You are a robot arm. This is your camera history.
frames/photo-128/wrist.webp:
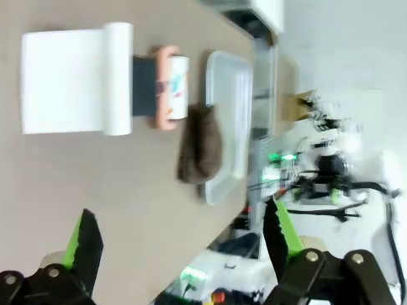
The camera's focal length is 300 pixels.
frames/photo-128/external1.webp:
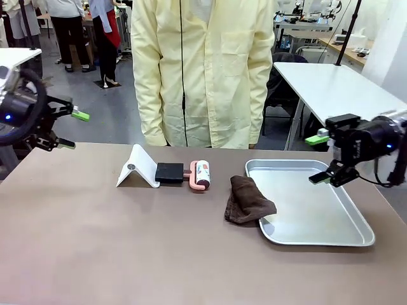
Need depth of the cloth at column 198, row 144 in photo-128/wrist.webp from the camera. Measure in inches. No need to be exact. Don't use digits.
twenty-four inches
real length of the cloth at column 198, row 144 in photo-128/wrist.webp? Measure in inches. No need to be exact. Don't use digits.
six inches
